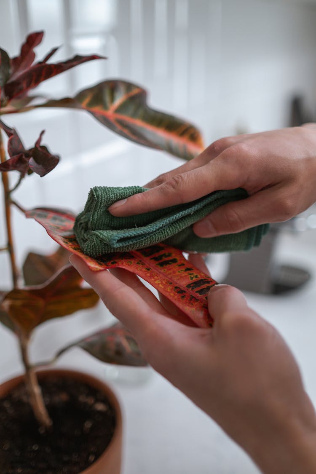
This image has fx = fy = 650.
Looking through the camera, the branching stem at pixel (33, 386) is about 47.8cm away.
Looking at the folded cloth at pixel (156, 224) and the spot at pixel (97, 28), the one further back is the spot at pixel (97, 28).
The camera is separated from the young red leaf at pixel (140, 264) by 38.3cm.
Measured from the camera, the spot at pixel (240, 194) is 41.7cm away.
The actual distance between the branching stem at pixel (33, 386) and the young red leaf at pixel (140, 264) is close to 15.6cm.
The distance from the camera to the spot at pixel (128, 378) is 64.9cm.
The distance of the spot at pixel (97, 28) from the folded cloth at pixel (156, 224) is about 33.5cm.
